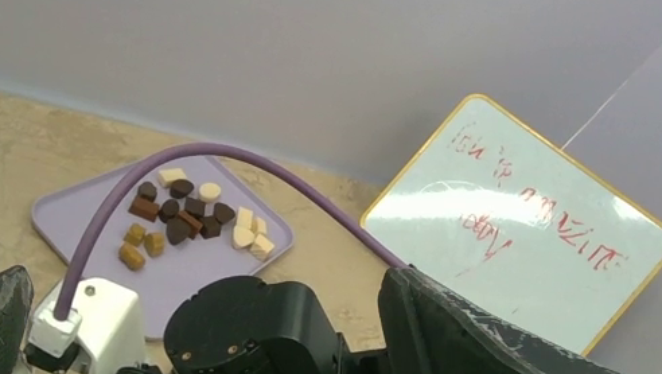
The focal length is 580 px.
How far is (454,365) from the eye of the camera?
0.12 metres

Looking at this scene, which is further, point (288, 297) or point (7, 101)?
point (7, 101)

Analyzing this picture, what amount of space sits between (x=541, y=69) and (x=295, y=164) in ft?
1.41

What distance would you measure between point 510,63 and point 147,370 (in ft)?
2.66

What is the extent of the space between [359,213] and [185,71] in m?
0.36

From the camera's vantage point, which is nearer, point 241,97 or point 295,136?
point 241,97

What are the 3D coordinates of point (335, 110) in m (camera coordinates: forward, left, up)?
(0.936, -0.004, 0.122)

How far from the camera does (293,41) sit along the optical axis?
829 mm

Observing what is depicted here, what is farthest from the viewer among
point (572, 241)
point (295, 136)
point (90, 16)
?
point (295, 136)

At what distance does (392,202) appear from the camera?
0.89 m

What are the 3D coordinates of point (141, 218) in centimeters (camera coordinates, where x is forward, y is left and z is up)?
(69.2, 23.5, -3.9)

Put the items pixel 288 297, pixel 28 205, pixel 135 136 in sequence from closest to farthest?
pixel 288 297 → pixel 28 205 → pixel 135 136

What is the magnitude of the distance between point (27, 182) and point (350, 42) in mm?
488

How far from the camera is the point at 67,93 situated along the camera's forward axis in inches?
30.72

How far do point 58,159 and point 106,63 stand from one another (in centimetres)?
16.0

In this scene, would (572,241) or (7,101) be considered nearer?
(7,101)

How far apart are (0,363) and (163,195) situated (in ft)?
2.10

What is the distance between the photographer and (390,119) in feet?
3.21

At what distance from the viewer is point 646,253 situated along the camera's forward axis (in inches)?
33.69

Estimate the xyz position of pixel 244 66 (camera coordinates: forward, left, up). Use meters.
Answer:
(0.834, 0.129, 0.175)

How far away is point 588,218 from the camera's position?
2.848 ft

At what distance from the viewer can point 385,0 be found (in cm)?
82.7

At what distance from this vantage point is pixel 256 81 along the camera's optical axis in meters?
0.86
